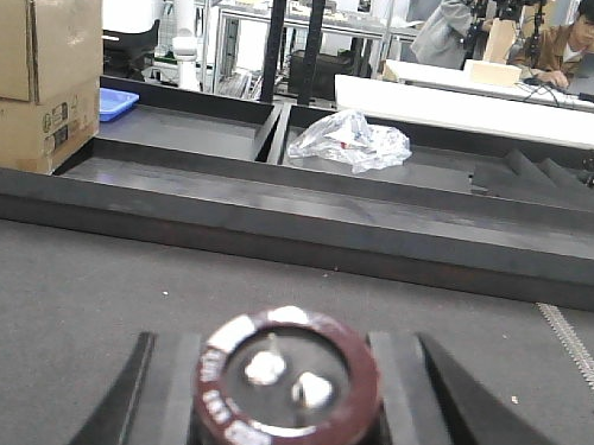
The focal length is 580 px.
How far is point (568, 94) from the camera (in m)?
2.527
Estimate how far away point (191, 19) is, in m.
2.088
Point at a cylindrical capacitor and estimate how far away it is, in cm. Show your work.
Location: (288, 400)
Opposite edges: (196, 412), (377, 412)
Size in the image = 377 − 196 = 181 px
Real size ≈ 2.7 cm
Distance from the camera = focal length × real size / size in the image = 580 × 2.7 / 181 = 8.7 cm
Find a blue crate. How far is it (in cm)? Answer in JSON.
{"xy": [113, 101], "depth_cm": 159.8}
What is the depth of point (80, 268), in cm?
71.5
